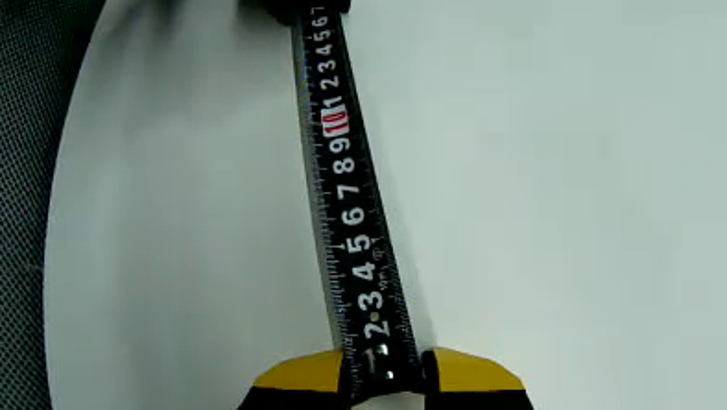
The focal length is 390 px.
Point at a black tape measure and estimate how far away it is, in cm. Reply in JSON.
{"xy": [358, 265], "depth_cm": 11.6}
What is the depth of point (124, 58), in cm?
19.3
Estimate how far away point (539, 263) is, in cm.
13.6
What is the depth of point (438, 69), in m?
0.175
